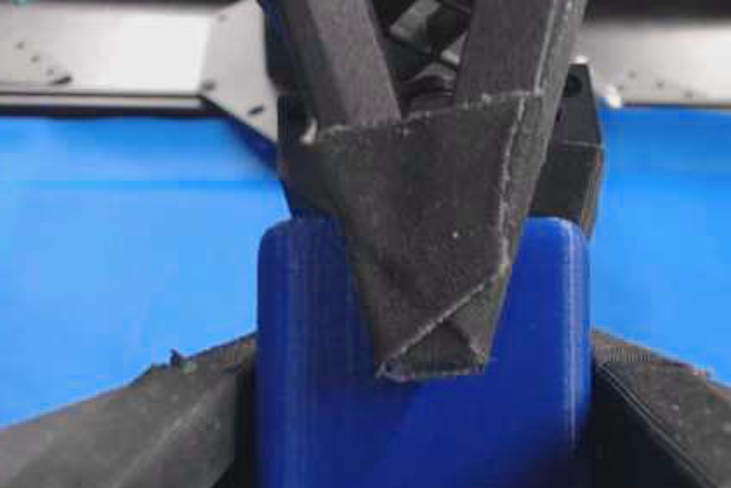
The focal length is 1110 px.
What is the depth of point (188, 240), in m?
0.58
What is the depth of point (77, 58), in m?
0.70
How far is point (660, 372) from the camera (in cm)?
13.4
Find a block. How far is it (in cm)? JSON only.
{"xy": [457, 466], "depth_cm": 13.5}
